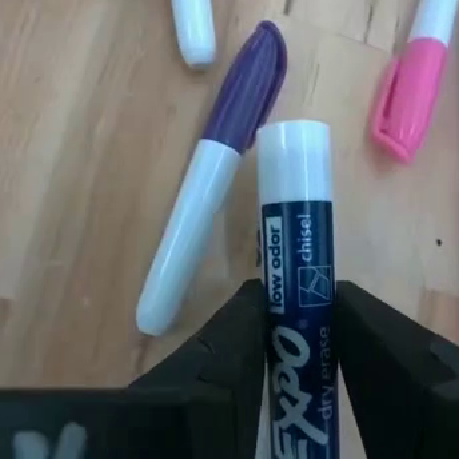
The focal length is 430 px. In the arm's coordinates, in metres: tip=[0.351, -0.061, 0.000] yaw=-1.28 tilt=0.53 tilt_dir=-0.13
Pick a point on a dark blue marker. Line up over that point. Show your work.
Dark blue marker: at (295, 339)
Going straight down, the gripper lands at: (299, 293)
Error right in the image ~ -0.006 m
Error up in the image ~ -0.010 m
Image right, in the arm's axes = (cos(yaw), sin(yaw)) = (cos(-1.28), sin(-1.28)) = (0.287, -0.958)
Image up, in the arm's axes = (-sin(yaw), cos(yaw)) = (0.958, 0.287)
Move = error right * image right + error up * image up = -0.006 * (0.287, -0.958) + (-0.010) * (0.958, 0.287) = (-0.011, 0.003) m
Goal = tip + move = (0.351, -0.061) + (-0.011, 0.003) = (0.340, -0.058) m
Distance to move = sqrt((-0.011)**2 + 0.003**2) = 0.011 m
Lined up before moving (within 0.02 m)? 0.011 < 0.02, so yes
